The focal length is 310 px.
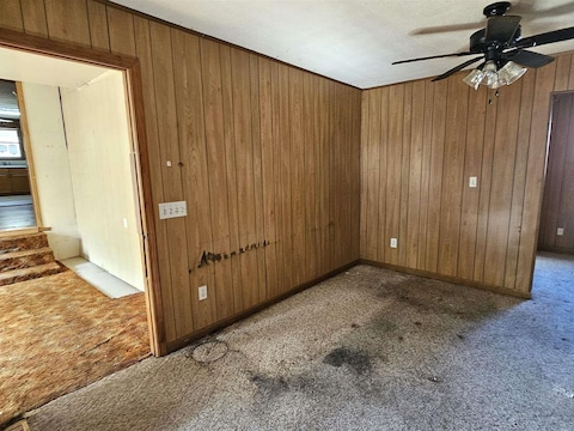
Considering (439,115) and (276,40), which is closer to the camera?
(276,40)

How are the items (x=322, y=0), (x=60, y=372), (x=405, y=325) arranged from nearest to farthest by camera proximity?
(x=322, y=0), (x=60, y=372), (x=405, y=325)

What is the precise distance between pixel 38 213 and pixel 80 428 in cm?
428

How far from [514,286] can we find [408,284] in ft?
3.62

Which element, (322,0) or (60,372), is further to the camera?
(60,372)

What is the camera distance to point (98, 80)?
385cm

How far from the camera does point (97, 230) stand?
4.67 m

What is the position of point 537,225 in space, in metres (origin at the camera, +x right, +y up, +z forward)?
(2.59, -0.10, 3.06)

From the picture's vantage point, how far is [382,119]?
4012 mm

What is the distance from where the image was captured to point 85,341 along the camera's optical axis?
8.94ft

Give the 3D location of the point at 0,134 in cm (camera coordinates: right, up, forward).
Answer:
(-839, 238, 960)

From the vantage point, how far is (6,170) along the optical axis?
970cm

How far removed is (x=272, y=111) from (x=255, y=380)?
2331 millimetres

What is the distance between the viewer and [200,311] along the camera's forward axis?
8.82 ft

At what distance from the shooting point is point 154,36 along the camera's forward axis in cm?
223

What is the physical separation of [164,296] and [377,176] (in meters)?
3.01

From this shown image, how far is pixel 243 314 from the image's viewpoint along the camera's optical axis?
302 cm

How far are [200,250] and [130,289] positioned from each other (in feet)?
6.04

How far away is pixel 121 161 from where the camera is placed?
145 inches

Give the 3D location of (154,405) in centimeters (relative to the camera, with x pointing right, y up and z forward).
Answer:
(-81, -117, 196)

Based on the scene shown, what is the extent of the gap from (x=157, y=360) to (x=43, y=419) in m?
0.68

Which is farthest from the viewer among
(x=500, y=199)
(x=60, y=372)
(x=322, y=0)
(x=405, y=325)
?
(x=500, y=199)

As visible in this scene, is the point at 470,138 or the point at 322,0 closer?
the point at 322,0
